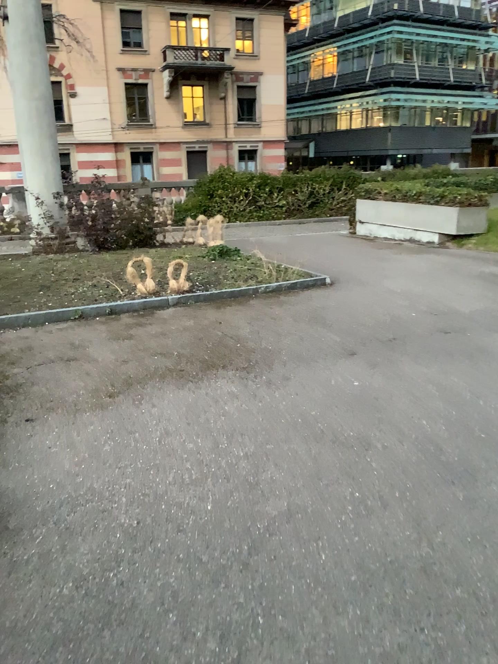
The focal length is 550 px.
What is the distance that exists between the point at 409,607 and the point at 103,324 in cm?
360

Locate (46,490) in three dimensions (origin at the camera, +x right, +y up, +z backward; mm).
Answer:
(-904, -744, -2473)

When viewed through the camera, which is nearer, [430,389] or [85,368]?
[430,389]

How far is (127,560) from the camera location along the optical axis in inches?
79.9

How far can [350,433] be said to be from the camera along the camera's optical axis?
2852 mm

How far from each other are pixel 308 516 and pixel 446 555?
0.53 m

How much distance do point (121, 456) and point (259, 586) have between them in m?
1.09

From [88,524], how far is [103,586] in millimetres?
366

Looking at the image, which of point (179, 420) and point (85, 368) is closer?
point (179, 420)

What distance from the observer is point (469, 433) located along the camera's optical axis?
2.79 m

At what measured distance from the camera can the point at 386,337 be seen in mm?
4164

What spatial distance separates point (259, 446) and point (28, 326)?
2.86 m

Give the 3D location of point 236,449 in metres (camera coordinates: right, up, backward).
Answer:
(-0.06, -0.62, -2.75)

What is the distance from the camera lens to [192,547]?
82.1 inches

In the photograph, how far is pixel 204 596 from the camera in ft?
6.08

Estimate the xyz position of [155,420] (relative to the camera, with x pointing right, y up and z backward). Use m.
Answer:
(-0.52, -0.53, -3.08)

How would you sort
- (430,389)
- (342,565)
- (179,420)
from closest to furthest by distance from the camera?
1. (342,565)
2. (179,420)
3. (430,389)

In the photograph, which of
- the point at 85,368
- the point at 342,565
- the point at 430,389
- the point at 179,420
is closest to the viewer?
the point at 342,565

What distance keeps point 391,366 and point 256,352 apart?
3.13 ft

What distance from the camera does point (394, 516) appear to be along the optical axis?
2.21 m

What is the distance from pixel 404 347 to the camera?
13.0 ft

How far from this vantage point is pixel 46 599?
1.87 meters
